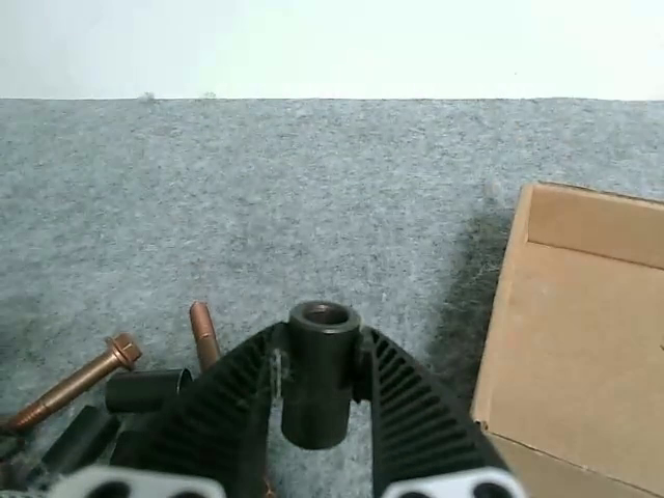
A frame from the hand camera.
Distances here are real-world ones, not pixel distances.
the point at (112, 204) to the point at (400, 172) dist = 21.0cm
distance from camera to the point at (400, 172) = 34.8cm
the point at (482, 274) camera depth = 26.8cm
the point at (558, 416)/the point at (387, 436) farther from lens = the point at (558, 416)
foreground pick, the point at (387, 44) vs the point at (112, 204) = the point at (112, 204)
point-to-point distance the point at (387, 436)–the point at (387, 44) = 38.5cm
